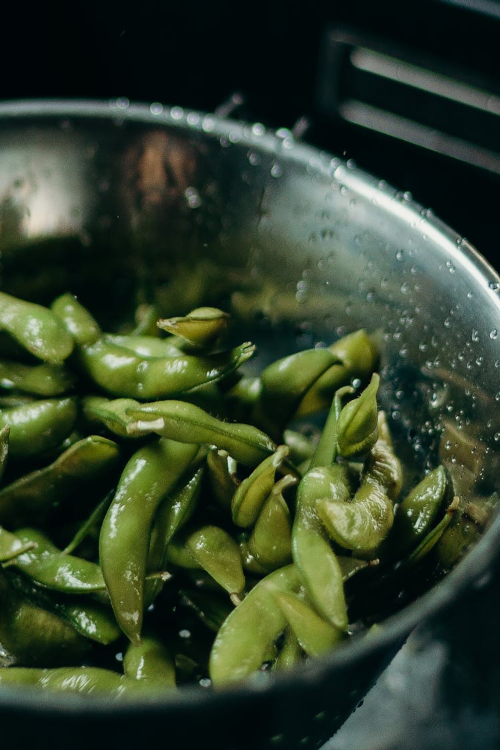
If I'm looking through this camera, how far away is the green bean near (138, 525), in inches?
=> 11.2 in
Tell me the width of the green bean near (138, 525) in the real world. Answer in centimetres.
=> 1.2 cm
